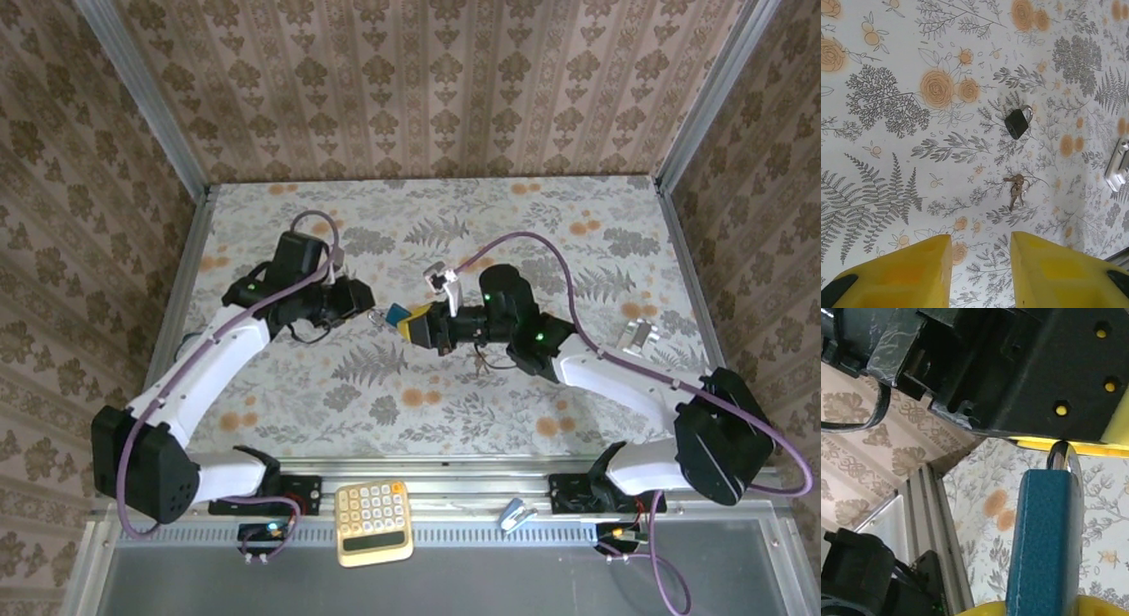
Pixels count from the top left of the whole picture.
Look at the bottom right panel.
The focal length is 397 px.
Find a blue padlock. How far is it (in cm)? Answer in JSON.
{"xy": [1043, 560], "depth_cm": 7.6}
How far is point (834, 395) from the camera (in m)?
0.596
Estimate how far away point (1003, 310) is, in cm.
12.7
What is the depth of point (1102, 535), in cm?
37.9
